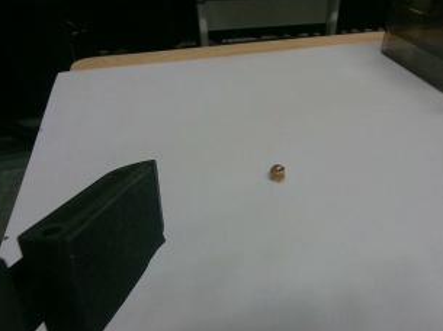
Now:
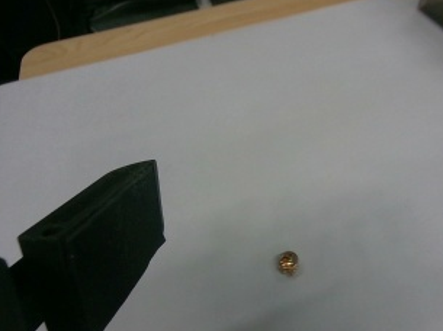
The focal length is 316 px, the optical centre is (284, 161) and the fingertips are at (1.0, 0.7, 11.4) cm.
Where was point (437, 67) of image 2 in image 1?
[392, 84]
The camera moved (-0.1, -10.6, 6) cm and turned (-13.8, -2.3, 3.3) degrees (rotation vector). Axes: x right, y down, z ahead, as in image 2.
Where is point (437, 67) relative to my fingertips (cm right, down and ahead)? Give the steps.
Match in image 1: (392, 84)
Lens distortion: small
With the camera's turn undone = (392, 84) rotated by (13.8, 2.3, -3.3) degrees = (410, -13)
Disparity in y = -13 - 67 = -80 px
Pixels from centre = -13 - 161 = -174 px
Depth = (focal length · move down - pixels from centre · move ahead) / disparity = (316 · (-10.6) - (-174) · 6) / (-80) = (-3349.6 - (-1044)) / (-80) = -2305.6 / (-80) = 28.8 cm
Right of the camera = (x - centre x) · depth / focal length = (437 - 284) · 28.8 / 316 = 13.9 cm
Down from the camera = (y - centre y) · depth / focal length = (67 - 161) · 28.8 / 316 = -8.6 cm
Offset = (right, down, depth) - fingertips = (13.9, -8.6, 28.8) - (1.0, 0.7, 11.4) = (12.9, -9.3, 17.4) cm
Between the fingers? no
